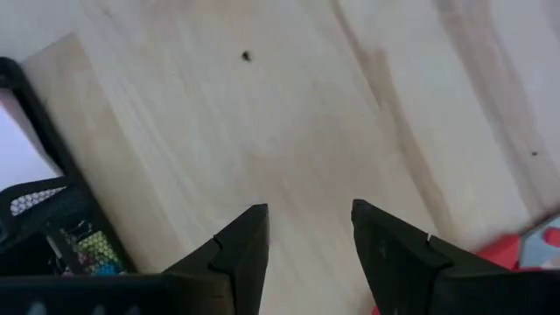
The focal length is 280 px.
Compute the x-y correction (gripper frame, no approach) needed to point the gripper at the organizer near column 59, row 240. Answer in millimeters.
137 millimeters left and 42 millimeters down

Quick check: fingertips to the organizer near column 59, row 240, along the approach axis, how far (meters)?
around 0.037 meters

